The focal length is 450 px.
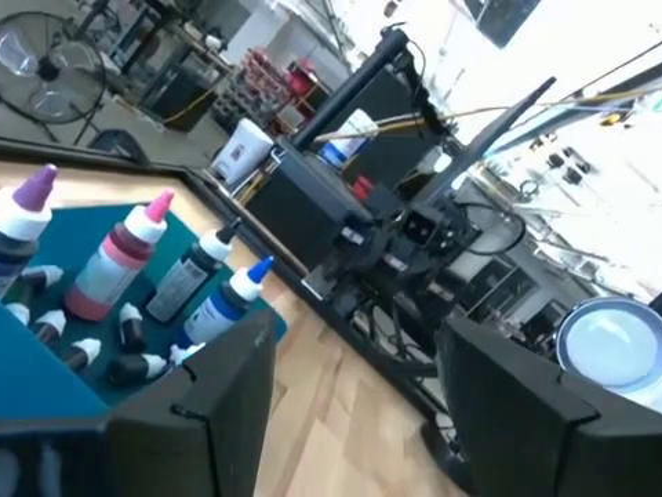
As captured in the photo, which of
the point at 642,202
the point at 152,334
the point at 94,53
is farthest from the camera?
the point at 642,202

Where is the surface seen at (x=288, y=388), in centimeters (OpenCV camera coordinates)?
(-5.0, 16.4, 52.0)

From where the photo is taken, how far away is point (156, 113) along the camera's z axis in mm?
4256

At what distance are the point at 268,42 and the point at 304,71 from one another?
1.537ft

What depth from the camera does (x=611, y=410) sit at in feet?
0.21

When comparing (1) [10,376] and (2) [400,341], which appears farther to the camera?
(2) [400,341]

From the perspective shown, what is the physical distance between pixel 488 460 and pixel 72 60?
10.761 feet

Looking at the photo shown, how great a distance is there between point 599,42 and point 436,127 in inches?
114.31

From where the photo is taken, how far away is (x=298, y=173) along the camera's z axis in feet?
4.04

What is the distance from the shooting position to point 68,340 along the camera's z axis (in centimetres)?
31.6

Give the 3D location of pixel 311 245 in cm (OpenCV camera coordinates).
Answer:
(-6.3, -1.0, 137.5)

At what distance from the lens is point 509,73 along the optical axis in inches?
157.75

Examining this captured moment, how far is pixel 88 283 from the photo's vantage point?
33.6 cm

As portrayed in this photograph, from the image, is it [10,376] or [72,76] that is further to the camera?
[72,76]

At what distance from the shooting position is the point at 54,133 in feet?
8.87

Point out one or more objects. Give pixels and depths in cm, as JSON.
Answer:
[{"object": "food coloring bottles", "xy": [112, 269], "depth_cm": 33.6}]

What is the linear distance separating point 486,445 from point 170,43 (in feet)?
15.63

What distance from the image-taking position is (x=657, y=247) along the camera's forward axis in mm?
4118
